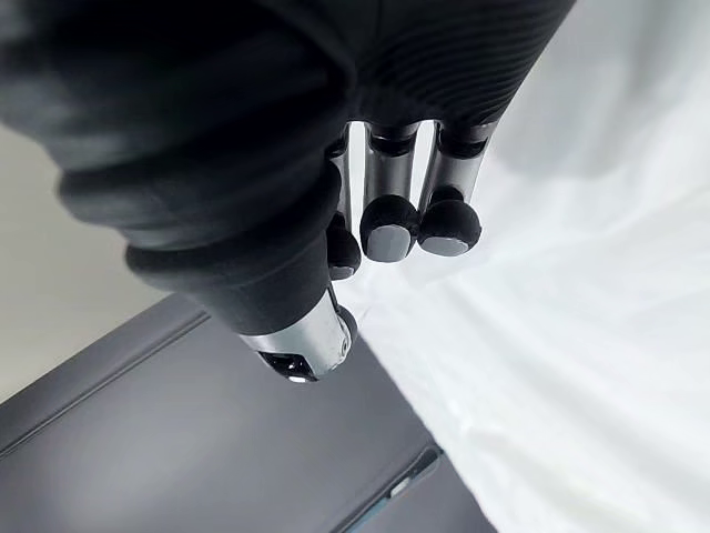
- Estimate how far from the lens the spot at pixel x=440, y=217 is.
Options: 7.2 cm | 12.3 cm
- 12.3 cm
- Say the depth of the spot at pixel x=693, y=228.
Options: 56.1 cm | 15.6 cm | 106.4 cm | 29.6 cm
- 15.6 cm
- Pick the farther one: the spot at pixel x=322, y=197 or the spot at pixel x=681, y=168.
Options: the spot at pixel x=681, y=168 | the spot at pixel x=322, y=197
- the spot at pixel x=681, y=168
